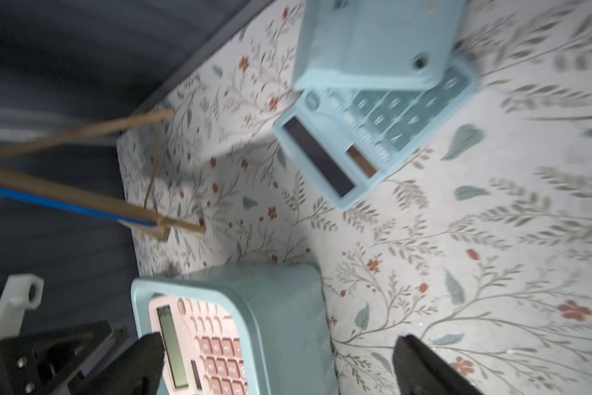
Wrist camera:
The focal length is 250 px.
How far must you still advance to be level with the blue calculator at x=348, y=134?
about 18cm
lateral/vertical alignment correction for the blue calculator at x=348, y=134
6cm to the right; 4cm up
